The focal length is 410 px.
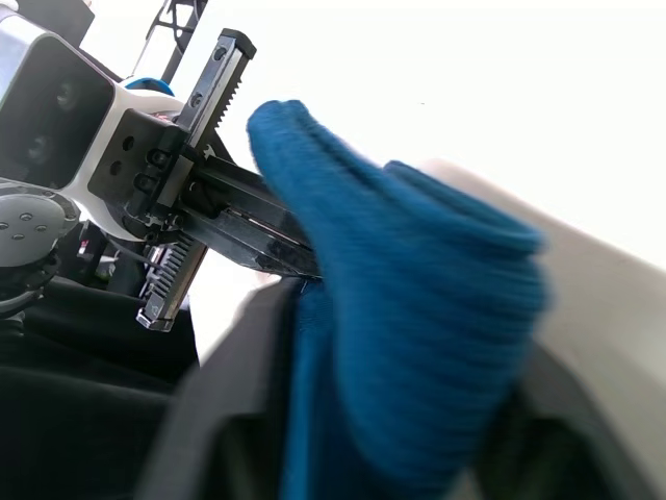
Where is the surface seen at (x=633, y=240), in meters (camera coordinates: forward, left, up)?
(0.082, -0.062, 0.003)

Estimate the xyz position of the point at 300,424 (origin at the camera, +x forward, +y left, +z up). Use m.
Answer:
(0.064, 0.005, -0.027)

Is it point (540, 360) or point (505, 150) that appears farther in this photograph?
point (505, 150)

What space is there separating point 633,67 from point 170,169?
0.137 metres

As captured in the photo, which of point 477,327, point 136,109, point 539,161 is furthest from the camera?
point 136,109

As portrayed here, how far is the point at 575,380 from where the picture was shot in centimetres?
6.7

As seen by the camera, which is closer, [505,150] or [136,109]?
[505,150]

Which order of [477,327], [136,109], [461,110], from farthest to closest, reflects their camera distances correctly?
[136,109], [461,110], [477,327]

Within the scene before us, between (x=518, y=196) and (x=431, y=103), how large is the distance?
0.051 m

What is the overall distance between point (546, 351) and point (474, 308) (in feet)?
0.065

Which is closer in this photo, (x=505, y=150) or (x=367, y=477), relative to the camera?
(x=367, y=477)

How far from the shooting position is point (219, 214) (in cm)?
14.3

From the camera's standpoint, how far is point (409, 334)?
0.063 meters

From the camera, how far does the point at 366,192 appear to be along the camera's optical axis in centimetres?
7.0

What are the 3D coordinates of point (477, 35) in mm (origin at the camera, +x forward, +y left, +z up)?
(130, -48, 70)

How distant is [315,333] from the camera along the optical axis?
7.3cm

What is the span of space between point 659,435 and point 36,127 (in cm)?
16.3

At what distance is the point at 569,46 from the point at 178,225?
13.7cm

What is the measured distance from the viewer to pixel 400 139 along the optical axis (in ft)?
0.475

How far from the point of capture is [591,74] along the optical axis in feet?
0.321

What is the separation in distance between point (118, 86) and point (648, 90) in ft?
0.498

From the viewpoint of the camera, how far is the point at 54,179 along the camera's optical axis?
0.129 meters

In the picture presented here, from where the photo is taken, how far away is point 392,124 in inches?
5.93
